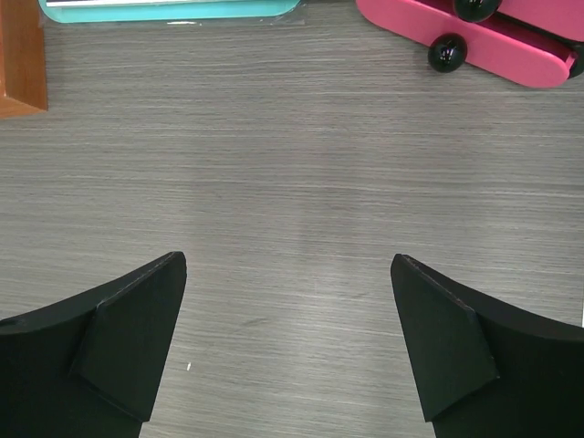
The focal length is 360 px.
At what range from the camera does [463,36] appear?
280 mm

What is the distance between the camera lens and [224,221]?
357 mm

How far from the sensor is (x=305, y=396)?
34.1cm

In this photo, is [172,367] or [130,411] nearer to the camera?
[130,411]

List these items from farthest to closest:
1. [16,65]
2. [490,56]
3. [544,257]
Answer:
1. [16,65]
2. [544,257]
3. [490,56]

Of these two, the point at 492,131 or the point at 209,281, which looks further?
the point at 209,281

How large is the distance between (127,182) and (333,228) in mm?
221

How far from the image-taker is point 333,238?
33.9 cm

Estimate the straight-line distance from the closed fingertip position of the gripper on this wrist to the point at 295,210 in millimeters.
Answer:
198

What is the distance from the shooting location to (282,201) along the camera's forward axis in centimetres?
34.7

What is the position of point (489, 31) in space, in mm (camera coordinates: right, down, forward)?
(146, -139, 263)

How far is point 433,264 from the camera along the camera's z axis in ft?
1.061

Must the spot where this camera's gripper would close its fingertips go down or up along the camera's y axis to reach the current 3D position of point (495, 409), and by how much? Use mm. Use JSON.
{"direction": "down", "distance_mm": 22}

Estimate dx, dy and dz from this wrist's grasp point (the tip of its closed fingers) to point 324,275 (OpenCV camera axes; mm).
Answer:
(32, 36, 190)

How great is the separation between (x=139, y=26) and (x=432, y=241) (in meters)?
0.370

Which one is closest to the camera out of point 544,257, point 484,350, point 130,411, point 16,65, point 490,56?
point 484,350

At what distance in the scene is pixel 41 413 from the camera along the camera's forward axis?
0.068 m

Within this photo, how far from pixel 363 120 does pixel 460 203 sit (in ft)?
0.382

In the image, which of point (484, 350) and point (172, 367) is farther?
point (172, 367)

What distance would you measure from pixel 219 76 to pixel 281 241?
17.8 centimetres

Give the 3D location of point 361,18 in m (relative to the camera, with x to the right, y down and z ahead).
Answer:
(0.065, -0.190, 0.337)

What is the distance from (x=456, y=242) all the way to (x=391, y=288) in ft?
0.237

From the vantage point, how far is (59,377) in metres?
0.070

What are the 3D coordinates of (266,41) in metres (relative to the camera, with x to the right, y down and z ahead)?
(-0.026, -0.176, 0.352)

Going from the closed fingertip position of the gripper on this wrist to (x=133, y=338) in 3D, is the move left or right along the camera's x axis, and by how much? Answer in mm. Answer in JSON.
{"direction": "left", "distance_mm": 43}

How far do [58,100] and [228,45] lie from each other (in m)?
0.201

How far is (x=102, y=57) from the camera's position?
38.2cm
